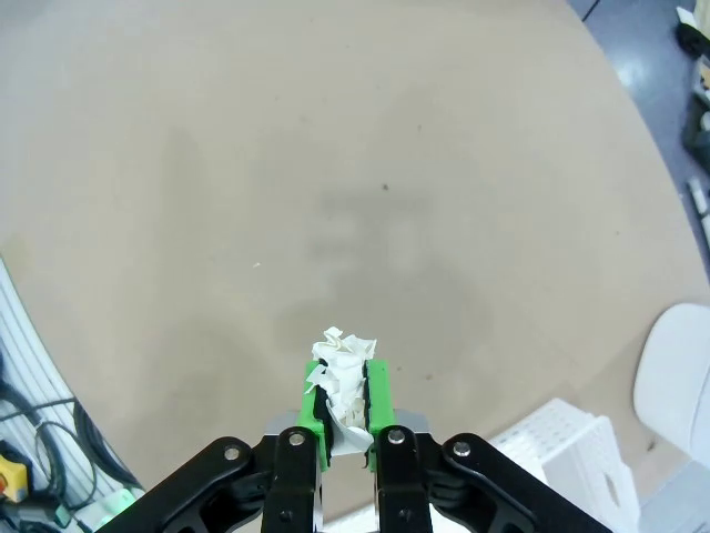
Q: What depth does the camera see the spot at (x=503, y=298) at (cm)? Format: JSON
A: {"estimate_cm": 30.4}
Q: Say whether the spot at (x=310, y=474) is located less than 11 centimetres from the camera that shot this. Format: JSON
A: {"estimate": true}
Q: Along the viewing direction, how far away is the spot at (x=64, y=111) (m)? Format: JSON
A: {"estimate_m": 0.281}
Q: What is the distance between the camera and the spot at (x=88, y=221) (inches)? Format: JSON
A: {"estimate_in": 11.5}
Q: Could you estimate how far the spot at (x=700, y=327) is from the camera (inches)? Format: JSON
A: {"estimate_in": 9.9}
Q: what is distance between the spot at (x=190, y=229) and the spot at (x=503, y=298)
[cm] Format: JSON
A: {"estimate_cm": 25.1}
